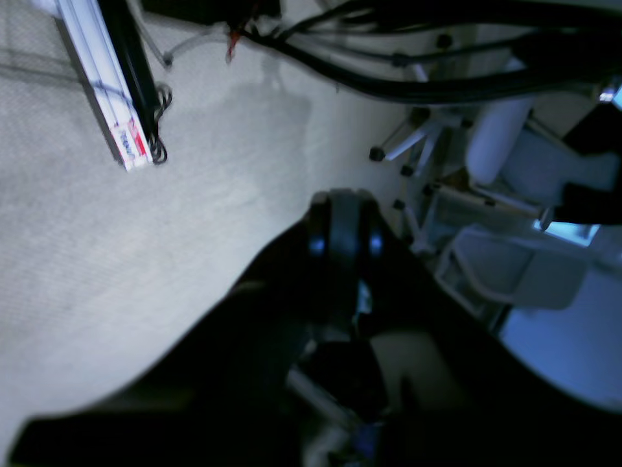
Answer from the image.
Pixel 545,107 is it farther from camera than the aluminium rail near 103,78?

yes

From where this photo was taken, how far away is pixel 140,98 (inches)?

Its depth is about 26.8 inches.

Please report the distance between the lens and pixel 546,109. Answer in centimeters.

Maybe 130.9 centimeters.

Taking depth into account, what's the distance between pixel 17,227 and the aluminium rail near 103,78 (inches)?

It comes to 12.9 inches.

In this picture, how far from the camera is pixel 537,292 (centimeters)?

I'd estimate 162.6 centimeters.

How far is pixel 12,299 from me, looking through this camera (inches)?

Its depth is about 29.4 inches.

